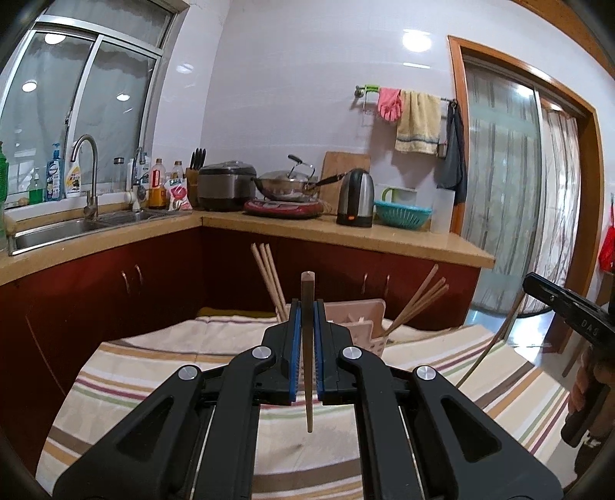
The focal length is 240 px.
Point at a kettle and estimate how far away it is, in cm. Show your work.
Position in the image: (355, 207)
Edge pixels: (339, 195), (373, 199)
Apparent span = sqrt((373 - 339)^2 + (199 - 195)^2) = 34 px
True span: about 13.5 cm
Depth = focal length * true span / apparent span = 240 * 13.5 / 34 = 95.3 cm
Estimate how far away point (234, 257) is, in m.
0.907
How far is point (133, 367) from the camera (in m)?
0.312
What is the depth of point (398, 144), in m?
1.081
